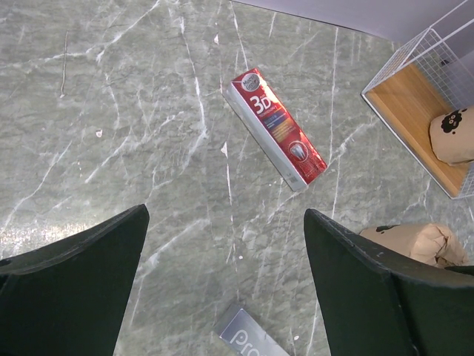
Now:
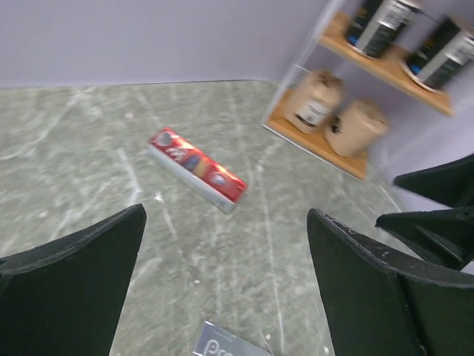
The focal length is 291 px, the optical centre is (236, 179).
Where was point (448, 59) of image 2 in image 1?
out of view
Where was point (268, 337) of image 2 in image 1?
[296, 337]
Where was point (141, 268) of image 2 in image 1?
[186, 225]
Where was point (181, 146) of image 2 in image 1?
[265, 96]
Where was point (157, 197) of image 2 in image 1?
[222, 149]
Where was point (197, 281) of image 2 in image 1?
[241, 257]
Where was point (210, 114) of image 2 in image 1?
[307, 64]
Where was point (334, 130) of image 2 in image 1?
[444, 127]
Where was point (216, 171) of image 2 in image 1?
[298, 140]
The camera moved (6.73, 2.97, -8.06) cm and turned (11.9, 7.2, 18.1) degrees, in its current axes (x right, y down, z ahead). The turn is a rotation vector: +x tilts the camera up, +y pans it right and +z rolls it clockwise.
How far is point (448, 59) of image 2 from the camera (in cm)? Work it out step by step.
In image 1: out of view, so can't triangulate
Depth ≈ 50.4 cm
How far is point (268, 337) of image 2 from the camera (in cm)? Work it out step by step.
In image 1: (296, 337)
Lens distortion: small
With the camera's turn undone = (296, 337) rotated by (-11.9, -7.2, -18.1) degrees = (326, 393)
Parallax in x = 326 - 268 = 58 px
Pixels from centre = 326 - 236 = 90 px
Depth = (focal length · move right - pixels from centre · move ahead) / parallax = (291 · 6.73 - 90 · (-8.06)) / 58 = (1958.43 - (-725.4)) / 58 = 2683.83 / 58 = 46.3 cm
